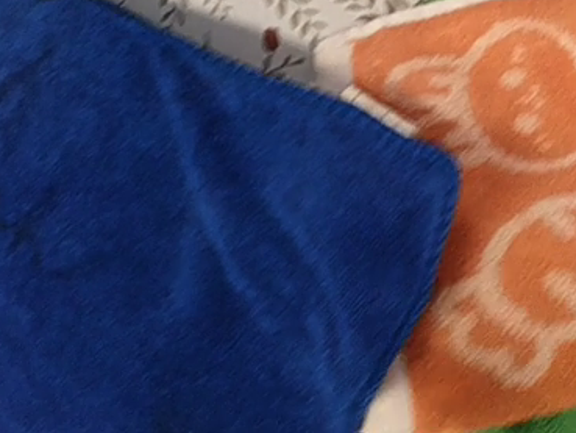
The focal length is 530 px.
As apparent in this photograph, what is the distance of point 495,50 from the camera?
147 millimetres

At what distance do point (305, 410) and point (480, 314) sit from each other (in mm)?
78

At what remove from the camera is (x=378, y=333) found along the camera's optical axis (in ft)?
0.443

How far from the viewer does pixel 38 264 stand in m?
0.197

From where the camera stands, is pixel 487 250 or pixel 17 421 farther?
pixel 17 421

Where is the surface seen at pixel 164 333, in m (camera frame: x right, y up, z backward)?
(-0.044, -0.042, -0.185)

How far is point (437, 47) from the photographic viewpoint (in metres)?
0.153

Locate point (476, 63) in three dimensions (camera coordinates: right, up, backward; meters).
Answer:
(0.057, 0.045, -0.148)

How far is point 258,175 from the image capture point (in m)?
0.172

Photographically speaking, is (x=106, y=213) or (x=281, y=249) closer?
(x=281, y=249)

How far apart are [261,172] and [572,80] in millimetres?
102

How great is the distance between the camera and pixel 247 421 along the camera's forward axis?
0.178 metres

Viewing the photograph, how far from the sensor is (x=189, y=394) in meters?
0.182

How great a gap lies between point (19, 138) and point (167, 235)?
8.1cm

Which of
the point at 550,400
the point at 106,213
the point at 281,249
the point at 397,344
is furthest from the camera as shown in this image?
the point at 106,213

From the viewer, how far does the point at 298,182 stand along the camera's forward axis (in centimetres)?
16.2

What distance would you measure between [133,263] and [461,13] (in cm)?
14.2
